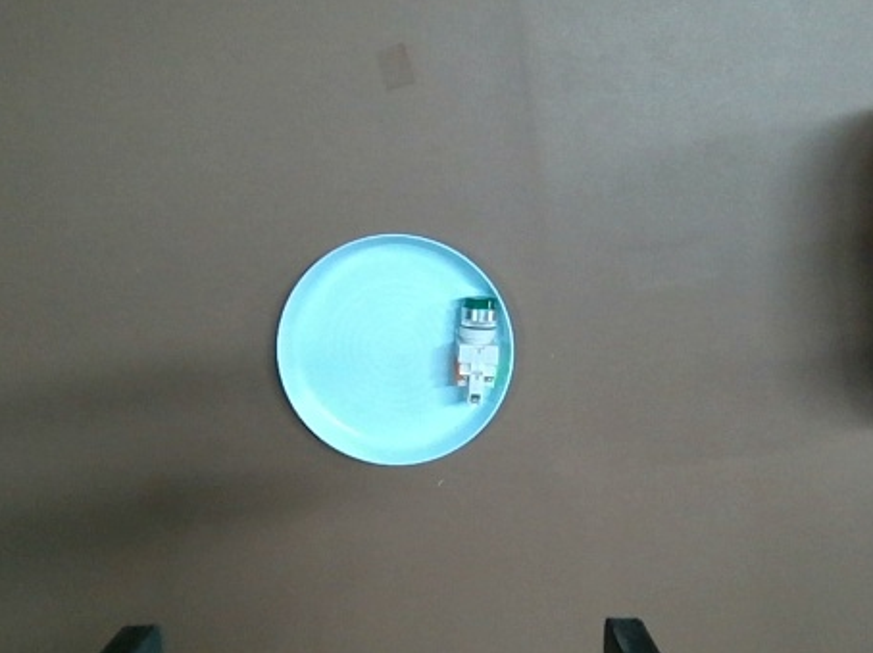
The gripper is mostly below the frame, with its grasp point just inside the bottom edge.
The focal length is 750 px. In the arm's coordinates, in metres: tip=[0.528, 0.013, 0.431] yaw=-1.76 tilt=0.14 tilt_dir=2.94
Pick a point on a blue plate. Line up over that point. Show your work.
Blue plate: at (374, 352)
Going straight down, the gripper lands at: (422, 312)
Error right in the image ≈ -0.040 m
Error up in the image ≈ -0.031 m
Image right, in the arm's axes = (cos(yaw), sin(yaw)) = (cos(-1.76), sin(-1.76)) = (-0.188, -0.982)
Image up, in the arm's axes = (-sin(yaw), cos(yaw)) = (0.982, -0.188)
Move = error right × image right + error up × image up = -0.040 × (-0.188, -0.982) + (-0.031) × (0.982, -0.188) = (-0.023, 0.045) m
New position = tip + move = (0.528, 0.013) + (-0.023, 0.045) = (0.505, 0.058) m
Distance to move = √((-0.023)² + 0.045²) = 0.051 m
Lined up to begin with (within 0.02 m)? 0.051 ≥ 0.02, so no
